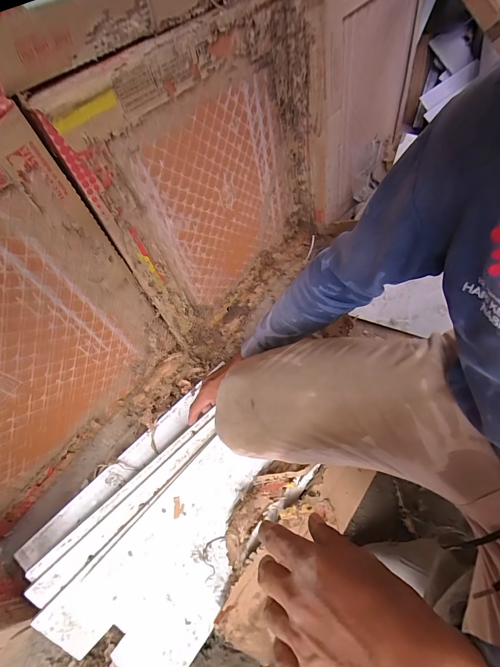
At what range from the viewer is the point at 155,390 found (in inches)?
27.39

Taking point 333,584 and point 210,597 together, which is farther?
point 210,597

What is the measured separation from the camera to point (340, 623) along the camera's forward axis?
0.197 metres

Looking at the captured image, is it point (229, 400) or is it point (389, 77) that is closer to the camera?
point (229, 400)

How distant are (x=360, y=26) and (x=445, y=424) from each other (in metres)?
0.761

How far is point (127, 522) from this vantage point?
1.816 feet

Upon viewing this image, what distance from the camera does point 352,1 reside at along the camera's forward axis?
0.555 metres

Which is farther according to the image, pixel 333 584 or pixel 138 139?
pixel 138 139

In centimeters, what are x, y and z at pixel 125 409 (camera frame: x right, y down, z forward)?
(-27.5, 16.6, 67.7)

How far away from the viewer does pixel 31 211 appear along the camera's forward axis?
0.365 metres

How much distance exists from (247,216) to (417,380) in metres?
0.514

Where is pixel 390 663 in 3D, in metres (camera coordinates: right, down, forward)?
(0.076, 0.179, 0.174)

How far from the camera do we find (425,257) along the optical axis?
28.4 cm

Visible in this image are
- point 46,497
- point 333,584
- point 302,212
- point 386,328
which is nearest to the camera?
point 333,584

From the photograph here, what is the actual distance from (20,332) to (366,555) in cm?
47.6

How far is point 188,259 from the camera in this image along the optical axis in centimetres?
61.6

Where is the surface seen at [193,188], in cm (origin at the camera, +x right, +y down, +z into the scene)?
(-10.4, -26.6, 55.5)

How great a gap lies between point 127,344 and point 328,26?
0.673m

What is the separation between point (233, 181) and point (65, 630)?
0.851 m

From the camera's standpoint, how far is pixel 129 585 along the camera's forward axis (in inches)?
20.90

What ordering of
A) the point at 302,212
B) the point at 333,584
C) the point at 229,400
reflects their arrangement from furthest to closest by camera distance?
the point at 302,212 > the point at 229,400 > the point at 333,584

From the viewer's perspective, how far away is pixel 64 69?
1.164ft

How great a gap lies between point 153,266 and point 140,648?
64.0 cm
